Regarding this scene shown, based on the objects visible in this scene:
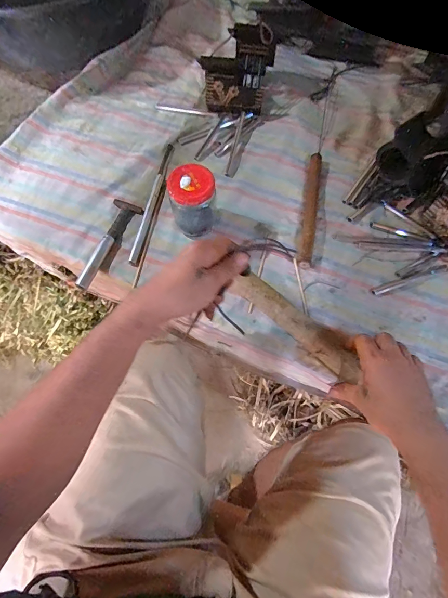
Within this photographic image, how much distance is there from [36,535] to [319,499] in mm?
371

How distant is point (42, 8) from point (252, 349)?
676mm

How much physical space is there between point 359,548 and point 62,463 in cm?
36.3

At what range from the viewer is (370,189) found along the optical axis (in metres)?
0.556

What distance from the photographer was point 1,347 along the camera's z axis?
3.240 feet

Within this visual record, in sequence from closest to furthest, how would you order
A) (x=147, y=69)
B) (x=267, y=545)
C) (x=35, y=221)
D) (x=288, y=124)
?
(x=267, y=545), (x=35, y=221), (x=288, y=124), (x=147, y=69)

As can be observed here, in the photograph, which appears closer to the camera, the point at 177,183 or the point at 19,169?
the point at 177,183

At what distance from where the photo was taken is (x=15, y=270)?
93.9cm

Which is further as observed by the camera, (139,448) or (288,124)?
(288,124)

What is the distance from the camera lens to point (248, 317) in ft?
1.599

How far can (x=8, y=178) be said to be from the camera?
0.575 meters

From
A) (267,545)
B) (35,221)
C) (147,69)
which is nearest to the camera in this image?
(267,545)

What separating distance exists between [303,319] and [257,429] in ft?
1.804

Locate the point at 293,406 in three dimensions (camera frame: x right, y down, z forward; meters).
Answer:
(0.189, 0.294, 0.930)

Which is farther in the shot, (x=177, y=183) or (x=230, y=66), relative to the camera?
(x=230, y=66)

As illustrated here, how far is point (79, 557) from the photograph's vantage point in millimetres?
399

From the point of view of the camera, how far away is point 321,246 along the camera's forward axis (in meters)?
0.527

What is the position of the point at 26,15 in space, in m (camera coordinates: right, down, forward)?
(-0.333, -0.476, 0.574)

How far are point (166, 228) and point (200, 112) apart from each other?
260mm

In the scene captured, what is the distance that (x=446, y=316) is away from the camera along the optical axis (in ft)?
1.581

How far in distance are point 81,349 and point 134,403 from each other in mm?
202

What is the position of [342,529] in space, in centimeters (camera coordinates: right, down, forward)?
(14.8, 28.7, 42.6)

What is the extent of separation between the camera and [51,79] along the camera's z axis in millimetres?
640
